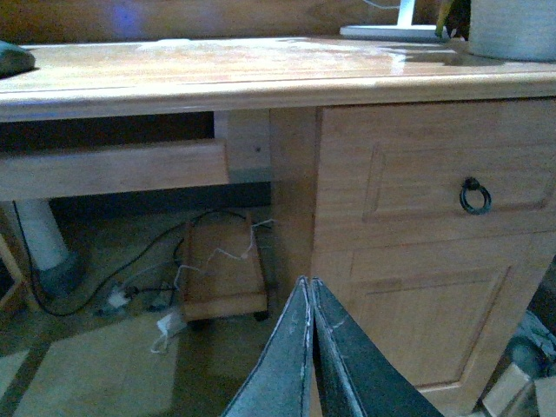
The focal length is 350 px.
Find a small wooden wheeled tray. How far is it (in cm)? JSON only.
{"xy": [230, 290], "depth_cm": 96.0}
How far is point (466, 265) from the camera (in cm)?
52.0
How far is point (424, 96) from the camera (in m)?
0.350
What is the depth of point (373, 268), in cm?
49.2
